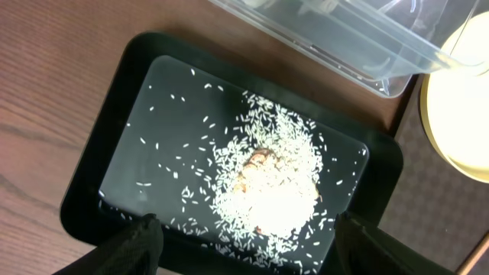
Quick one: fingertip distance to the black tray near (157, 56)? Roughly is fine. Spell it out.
eight inches
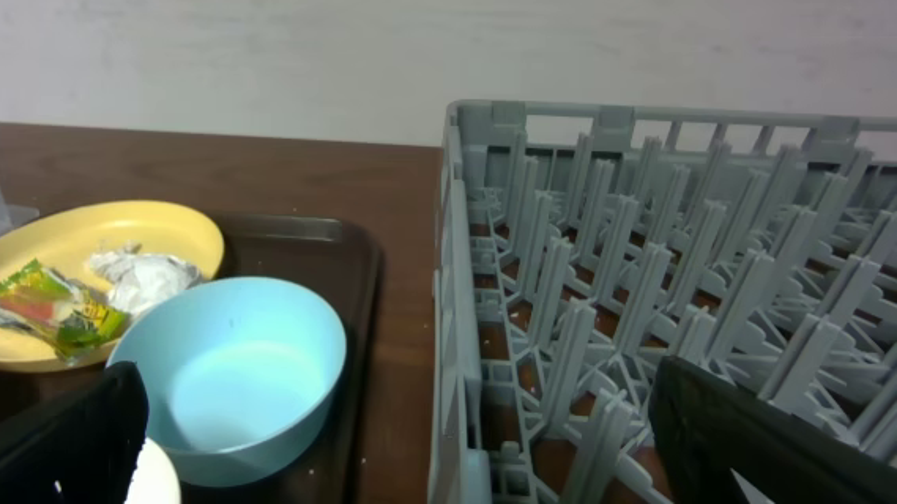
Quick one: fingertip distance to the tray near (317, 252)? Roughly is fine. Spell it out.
thirteen inches
